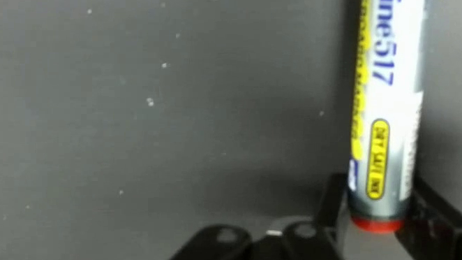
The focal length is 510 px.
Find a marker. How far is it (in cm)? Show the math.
Pixel: (391, 49)
Opposite edges: (356, 60), (423, 66)
Apparent size = √((423 - 356)² + (66 - 60)²) = 67 px
Actual size ≈ 1.8 cm
Distance = focal length × actual size / apparent size = 510 × 1.8 / 67 = 13.7 cm
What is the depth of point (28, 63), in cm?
15.4
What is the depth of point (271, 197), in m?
0.174
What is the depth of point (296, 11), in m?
0.149
